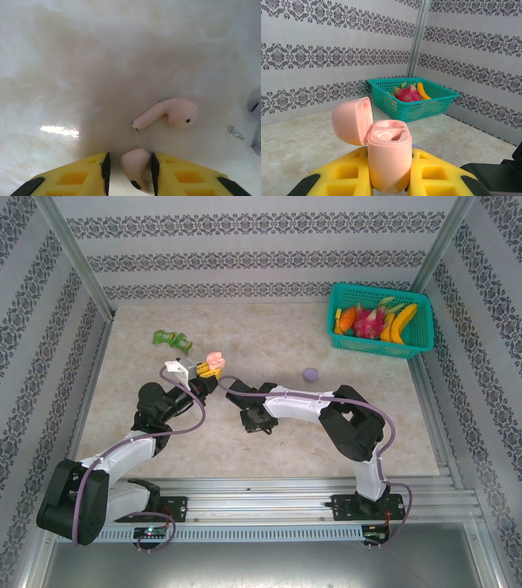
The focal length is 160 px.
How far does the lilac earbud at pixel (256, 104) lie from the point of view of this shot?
8.1 cm from the camera.
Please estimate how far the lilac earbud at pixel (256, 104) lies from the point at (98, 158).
It's about 8.5 cm.
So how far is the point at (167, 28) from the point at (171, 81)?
About 2.5 cm.
